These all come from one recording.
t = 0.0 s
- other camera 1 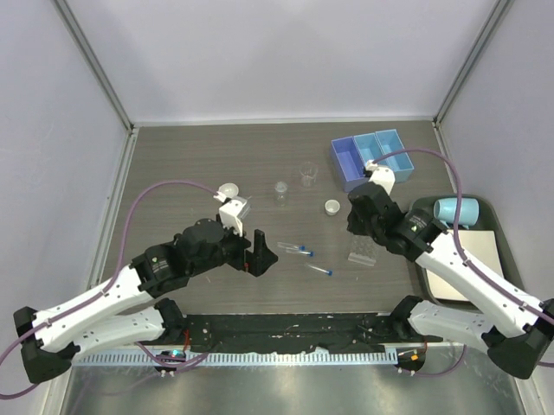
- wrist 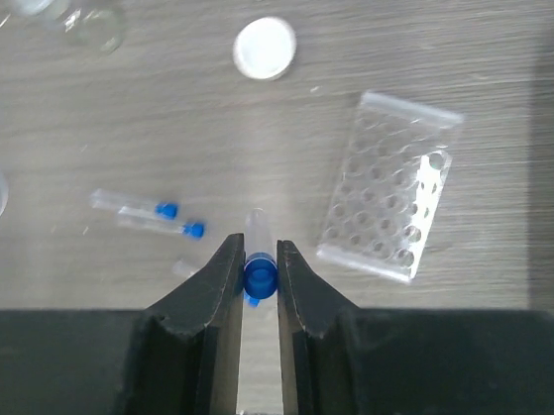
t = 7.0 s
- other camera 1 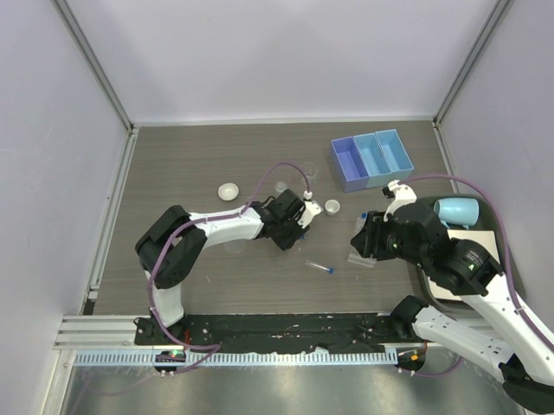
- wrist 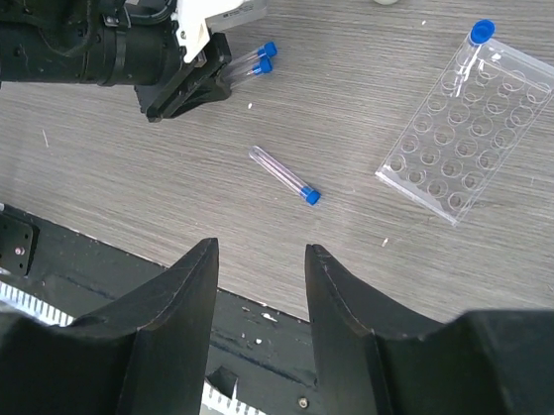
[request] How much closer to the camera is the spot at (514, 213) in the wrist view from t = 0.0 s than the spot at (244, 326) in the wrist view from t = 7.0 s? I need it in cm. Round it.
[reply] 8
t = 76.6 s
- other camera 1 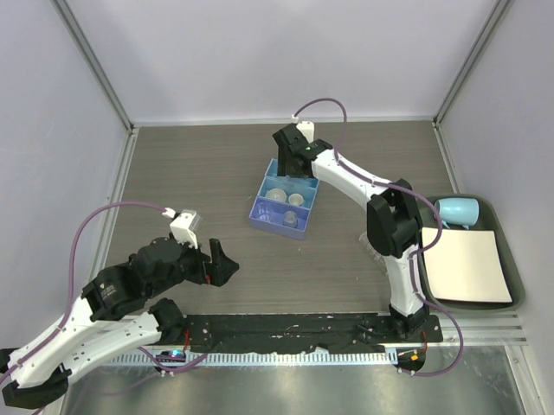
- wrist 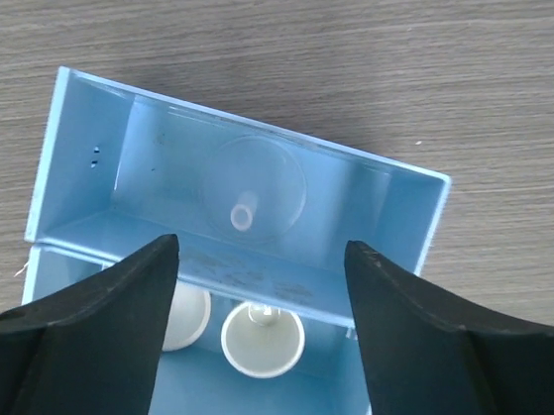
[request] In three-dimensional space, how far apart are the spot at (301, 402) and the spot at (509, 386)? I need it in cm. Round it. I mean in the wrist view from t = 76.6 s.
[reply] 19
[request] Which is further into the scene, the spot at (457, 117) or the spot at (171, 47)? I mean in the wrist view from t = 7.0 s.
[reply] spot at (457, 117)
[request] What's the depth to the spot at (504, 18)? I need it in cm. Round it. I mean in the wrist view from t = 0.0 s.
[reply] 31
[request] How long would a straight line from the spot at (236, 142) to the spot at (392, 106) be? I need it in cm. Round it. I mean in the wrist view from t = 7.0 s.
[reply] 15
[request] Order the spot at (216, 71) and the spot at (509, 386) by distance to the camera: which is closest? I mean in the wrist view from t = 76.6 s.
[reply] spot at (509, 386)
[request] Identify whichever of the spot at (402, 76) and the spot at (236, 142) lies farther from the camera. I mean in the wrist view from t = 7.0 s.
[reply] spot at (236, 142)
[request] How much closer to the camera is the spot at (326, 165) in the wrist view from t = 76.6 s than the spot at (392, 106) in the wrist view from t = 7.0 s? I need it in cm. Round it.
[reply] 11
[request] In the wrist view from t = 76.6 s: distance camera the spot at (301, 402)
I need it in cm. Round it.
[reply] 22
